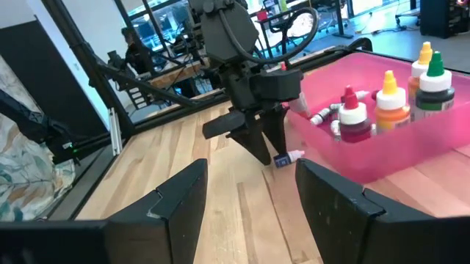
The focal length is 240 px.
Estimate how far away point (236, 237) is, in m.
0.287
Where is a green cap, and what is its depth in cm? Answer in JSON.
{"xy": [436, 65], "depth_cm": 26.6}
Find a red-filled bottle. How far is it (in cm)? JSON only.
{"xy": [355, 122], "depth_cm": 28.0}
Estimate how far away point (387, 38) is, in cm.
315.4
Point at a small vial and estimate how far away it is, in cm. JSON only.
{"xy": [286, 158], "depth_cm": 37.2}
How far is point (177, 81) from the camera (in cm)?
157.8
